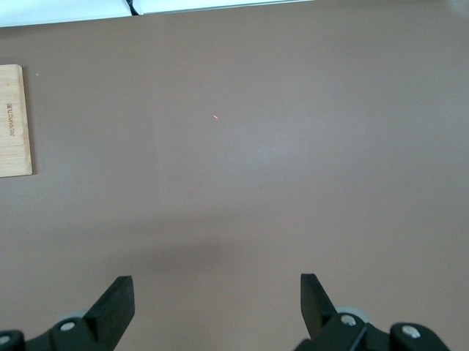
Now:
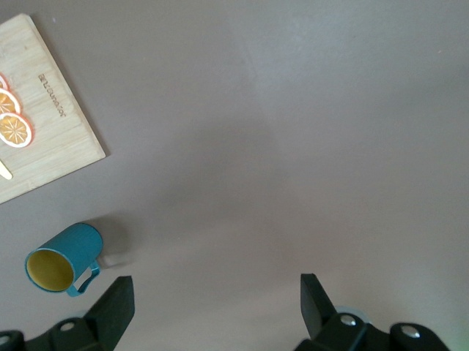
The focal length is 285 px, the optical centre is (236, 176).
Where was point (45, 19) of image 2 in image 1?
[31, 72]
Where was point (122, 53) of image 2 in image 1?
[75, 110]
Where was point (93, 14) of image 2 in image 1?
[65, 80]
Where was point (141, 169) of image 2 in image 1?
[54, 192]
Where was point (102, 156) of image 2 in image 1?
[29, 173]
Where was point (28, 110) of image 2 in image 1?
out of view
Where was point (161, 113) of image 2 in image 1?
[86, 157]
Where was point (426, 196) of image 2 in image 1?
[258, 277]
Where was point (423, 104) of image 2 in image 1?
[266, 208]
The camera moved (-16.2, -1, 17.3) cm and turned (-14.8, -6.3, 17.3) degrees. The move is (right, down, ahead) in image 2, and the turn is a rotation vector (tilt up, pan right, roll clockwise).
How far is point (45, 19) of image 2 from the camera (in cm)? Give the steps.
Match in image 1: (31, 72)
Lens distortion: small
Without the rotation = (31, 72) rotated by (14.8, 6.3, -17.3) degrees = (25, 59)
Disparity in y = 59 - 19 = 40 px
Pixels from centre = 59 - 176 = -117 px
Depth = (focal length × move down - pixels from centre × move ahead) / disparity = (285 × (-1) - (-117) × 17.3) / 40 = (-285 - (-2024.1)) / 40 = 1739.1 / 40 = 43.5 cm
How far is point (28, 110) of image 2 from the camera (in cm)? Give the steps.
Match in image 1: out of view, so can't triangulate
Depth by eye ≈ 45.1 cm
